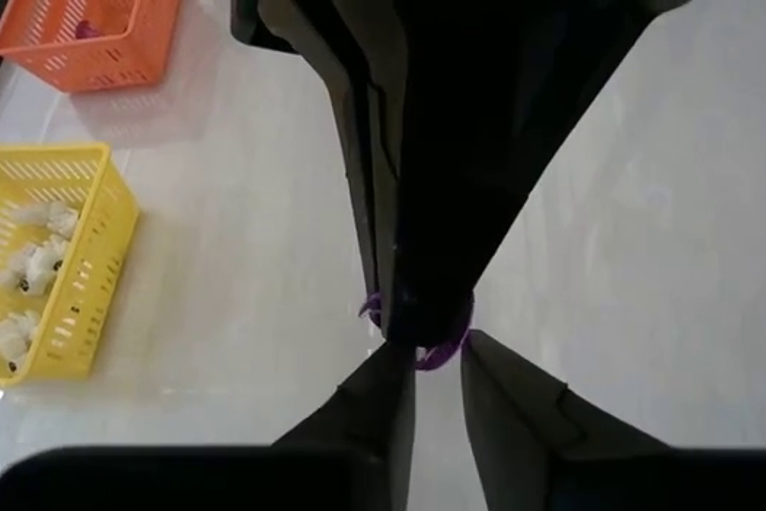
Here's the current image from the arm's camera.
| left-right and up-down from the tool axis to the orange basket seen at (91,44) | 0.234 m left / 0.092 m up |
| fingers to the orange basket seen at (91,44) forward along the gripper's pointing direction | 0.280 m |
